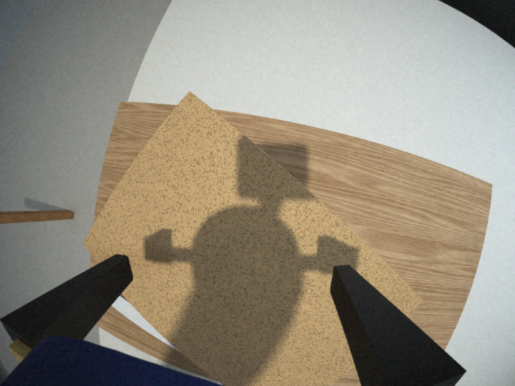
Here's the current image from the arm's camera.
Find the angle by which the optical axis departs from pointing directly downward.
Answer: 7°.
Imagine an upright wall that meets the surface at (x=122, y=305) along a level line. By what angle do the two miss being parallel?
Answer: 90°.
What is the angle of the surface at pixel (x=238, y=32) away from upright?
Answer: 90°.
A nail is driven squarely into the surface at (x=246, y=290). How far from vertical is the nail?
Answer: 0°.
